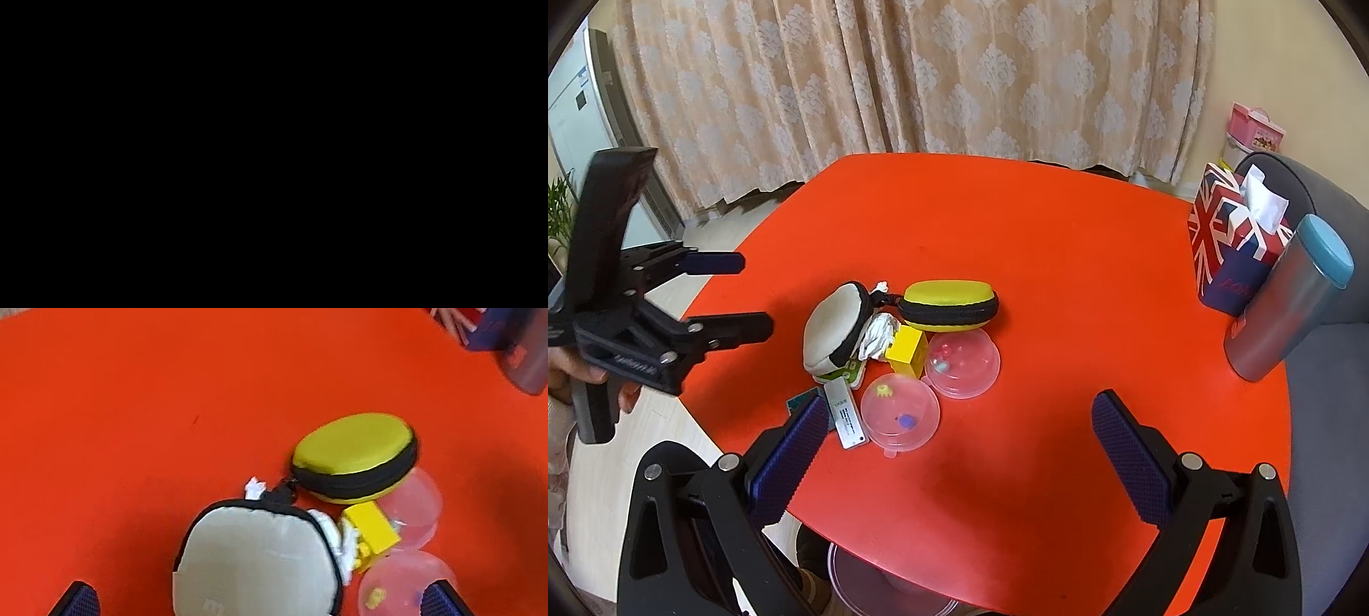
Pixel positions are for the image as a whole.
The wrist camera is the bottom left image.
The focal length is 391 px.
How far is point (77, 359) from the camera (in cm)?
30.9
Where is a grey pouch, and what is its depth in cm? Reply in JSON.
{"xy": [257, 589], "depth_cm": 18.2}
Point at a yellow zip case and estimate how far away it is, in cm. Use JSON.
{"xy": [355, 455], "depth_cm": 20.9}
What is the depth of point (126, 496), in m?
0.239
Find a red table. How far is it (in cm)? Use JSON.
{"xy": [67, 430], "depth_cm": 26.4}
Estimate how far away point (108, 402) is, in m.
0.283
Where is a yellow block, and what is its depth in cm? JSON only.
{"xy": [371, 529], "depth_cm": 20.9}
